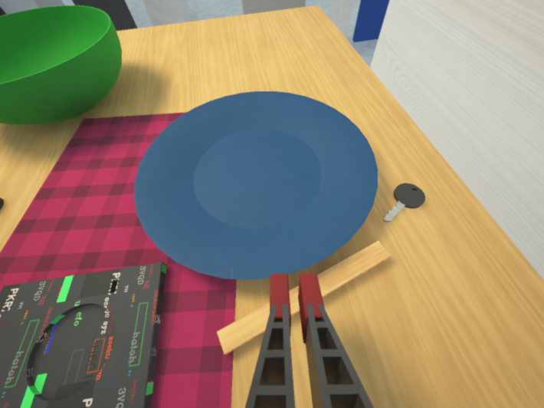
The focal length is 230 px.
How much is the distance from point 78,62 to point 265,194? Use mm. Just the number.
236

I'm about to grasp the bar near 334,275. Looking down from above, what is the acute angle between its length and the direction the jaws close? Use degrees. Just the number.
27

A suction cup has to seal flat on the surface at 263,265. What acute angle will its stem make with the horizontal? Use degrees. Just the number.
69

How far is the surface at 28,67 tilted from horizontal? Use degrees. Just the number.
44

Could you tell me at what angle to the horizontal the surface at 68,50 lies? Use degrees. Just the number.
49

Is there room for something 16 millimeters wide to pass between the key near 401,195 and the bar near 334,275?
yes

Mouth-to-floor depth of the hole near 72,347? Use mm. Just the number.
4

